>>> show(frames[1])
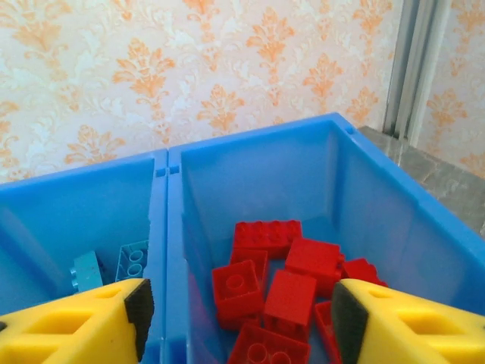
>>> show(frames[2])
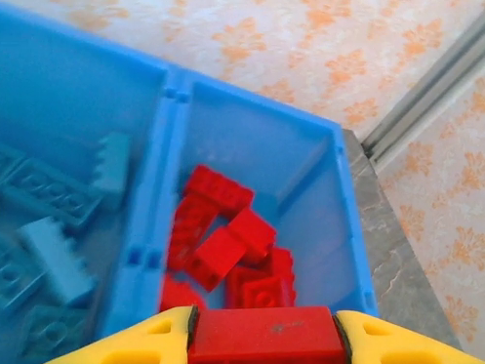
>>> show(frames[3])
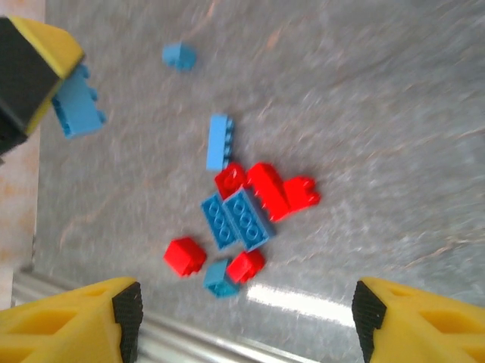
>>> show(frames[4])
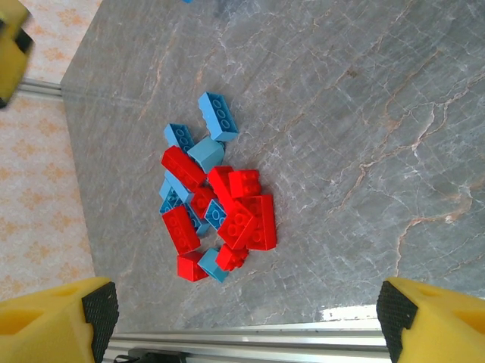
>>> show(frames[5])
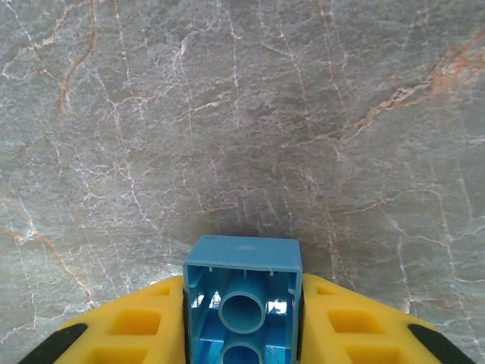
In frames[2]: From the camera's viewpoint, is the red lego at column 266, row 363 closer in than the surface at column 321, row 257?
Yep
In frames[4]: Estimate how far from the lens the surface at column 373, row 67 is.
It's 0.274 m away.
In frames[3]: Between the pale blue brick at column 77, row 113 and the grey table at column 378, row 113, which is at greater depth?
The grey table lies farther out.
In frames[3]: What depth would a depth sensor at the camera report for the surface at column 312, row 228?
Its depth is about 0.315 m.
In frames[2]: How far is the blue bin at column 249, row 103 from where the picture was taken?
Approximately 0.327 m.
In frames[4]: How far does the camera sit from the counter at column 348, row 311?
It's about 0.301 m away.
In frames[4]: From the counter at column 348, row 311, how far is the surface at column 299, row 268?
That's roughly 0.066 m.
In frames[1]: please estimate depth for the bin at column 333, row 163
Approximately 0.268 m.
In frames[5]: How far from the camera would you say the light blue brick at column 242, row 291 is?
Close to 0.079 m.
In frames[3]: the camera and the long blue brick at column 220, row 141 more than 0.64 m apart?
Nope
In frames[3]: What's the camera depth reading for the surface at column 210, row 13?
Its depth is about 0.397 m.
